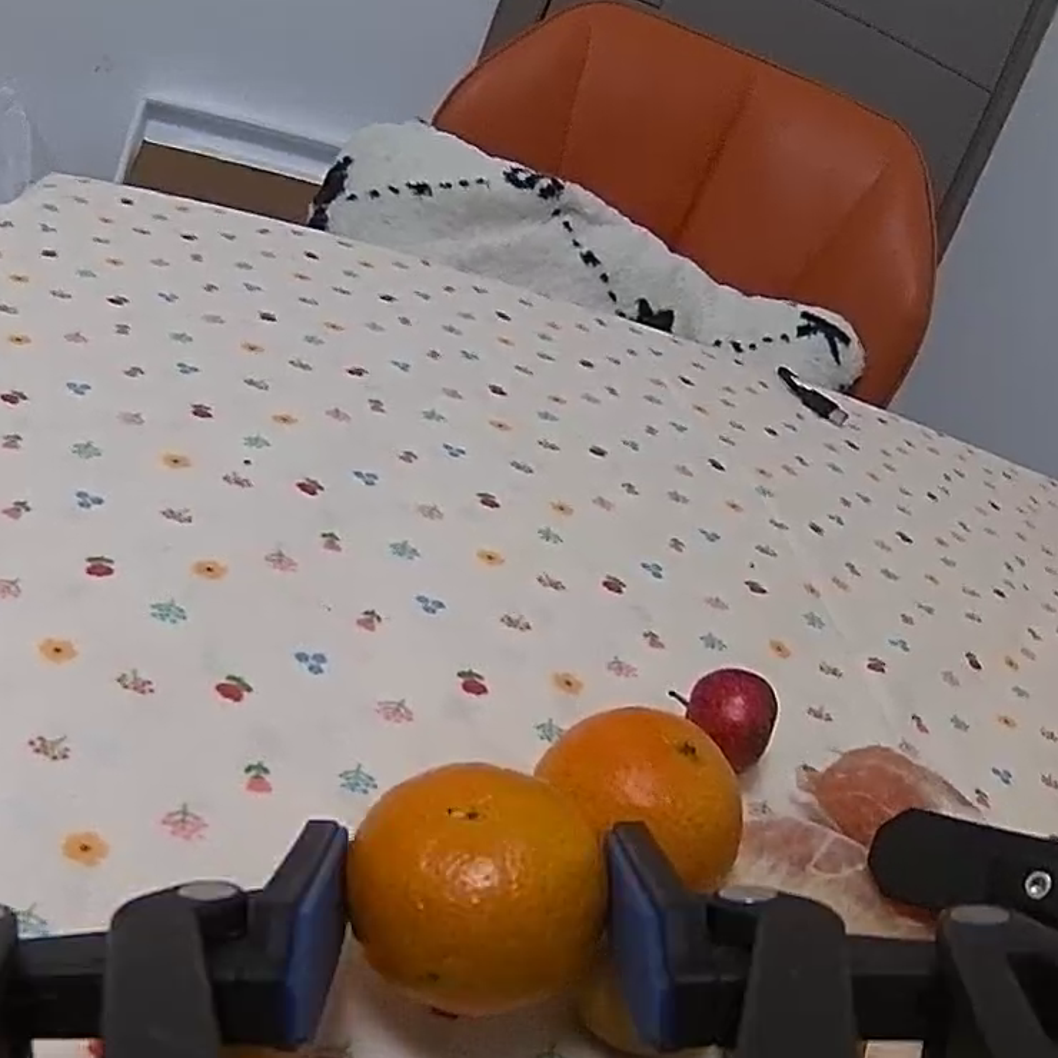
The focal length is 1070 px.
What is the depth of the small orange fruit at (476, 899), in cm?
14.6
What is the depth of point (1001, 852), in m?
0.17
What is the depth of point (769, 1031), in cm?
7.7
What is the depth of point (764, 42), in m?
1.50
